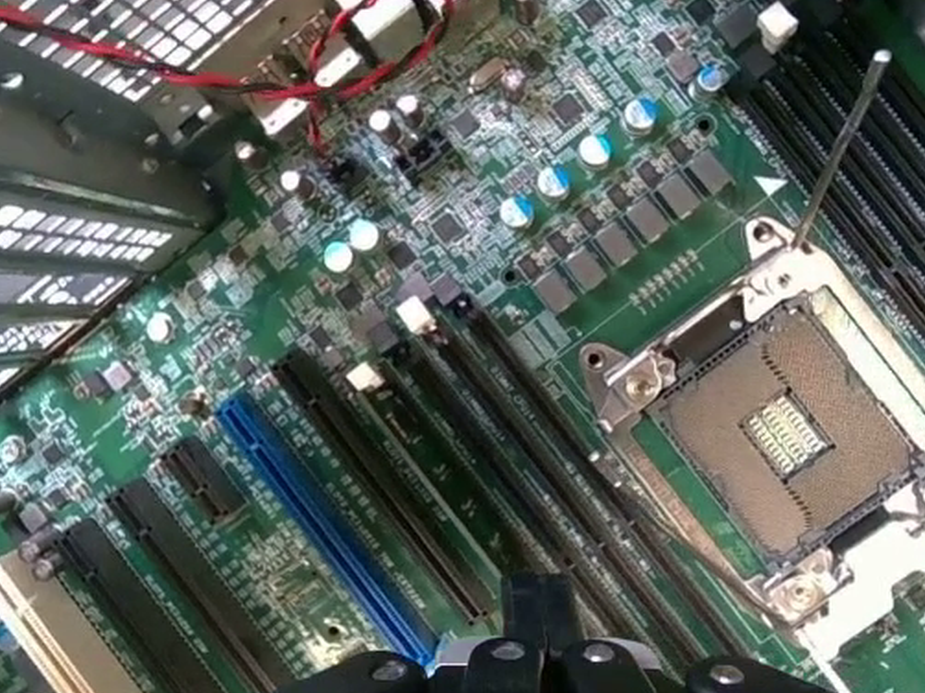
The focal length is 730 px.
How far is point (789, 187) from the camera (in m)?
0.195
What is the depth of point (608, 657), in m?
0.099
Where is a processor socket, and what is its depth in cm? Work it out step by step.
Location: (793, 424)
Endpoints: (669, 526), (910, 357)
Span in the image = sqrt((910 - 669)**2 + (526 - 357)**2) = 294 px
Real span ~ 7.9 cm
Distance = focal length * real span / span in the image = 730 * 7.9 / 294 = 19.6 cm
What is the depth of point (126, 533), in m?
0.212
